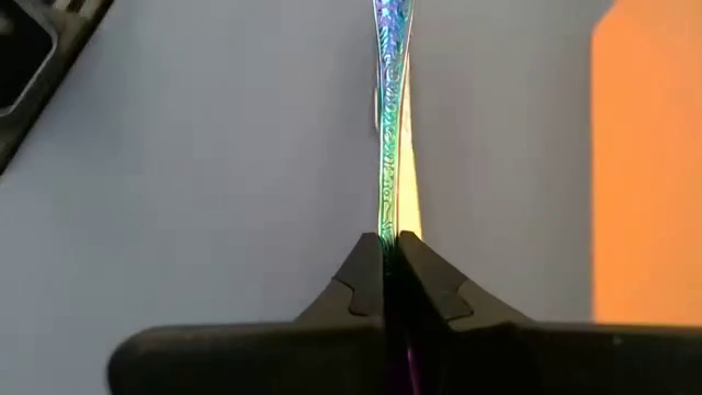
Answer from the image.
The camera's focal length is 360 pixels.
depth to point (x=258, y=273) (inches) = 5.8
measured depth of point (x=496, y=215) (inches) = 6.4
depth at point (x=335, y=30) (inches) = 7.3
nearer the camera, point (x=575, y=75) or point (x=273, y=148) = point (x=273, y=148)
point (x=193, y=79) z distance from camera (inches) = 6.7
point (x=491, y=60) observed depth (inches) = 7.4
